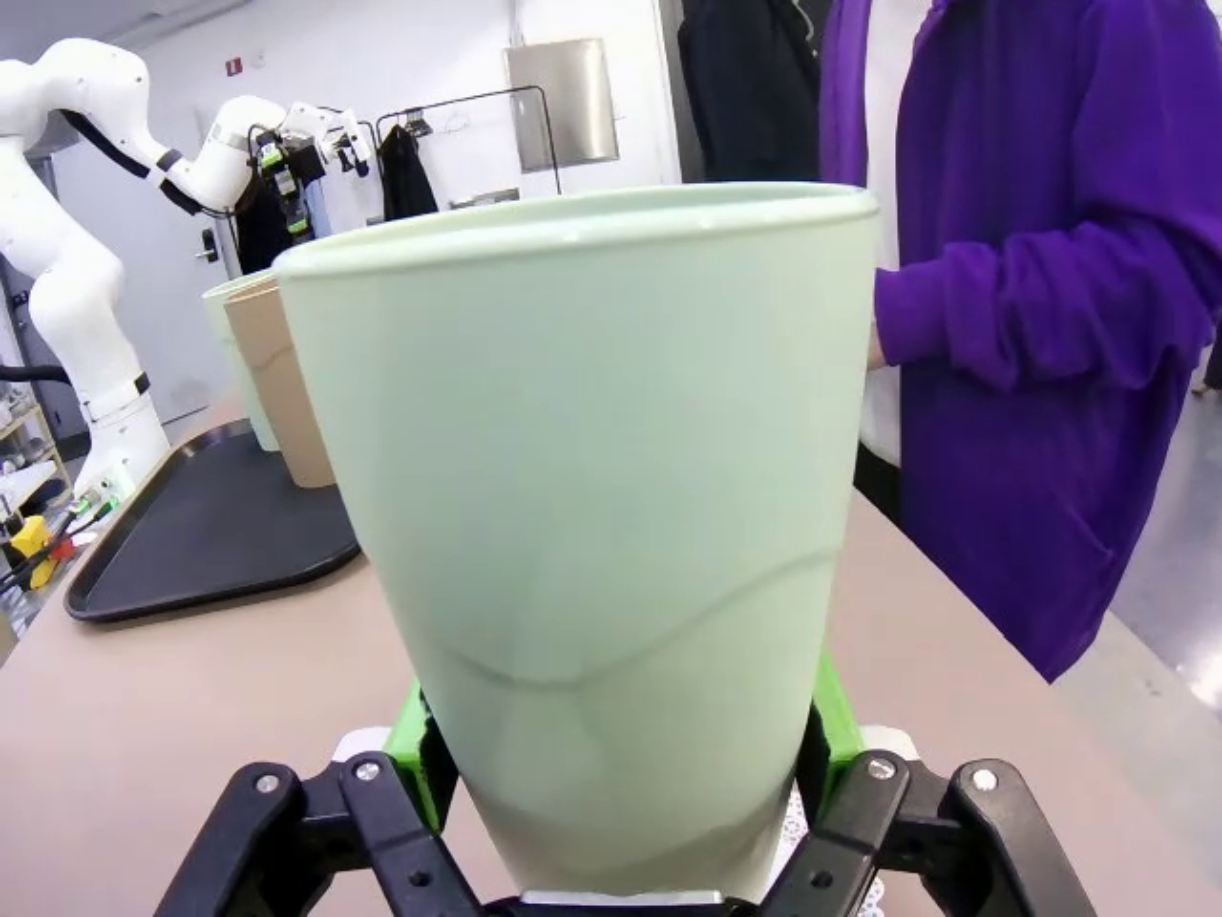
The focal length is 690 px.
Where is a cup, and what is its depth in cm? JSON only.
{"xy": [587, 402], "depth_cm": 6.1}
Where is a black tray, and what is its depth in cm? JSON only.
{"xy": [218, 526], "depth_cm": 46.8}
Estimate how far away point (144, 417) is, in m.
0.819
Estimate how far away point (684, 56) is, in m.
2.182
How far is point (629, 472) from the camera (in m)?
0.065
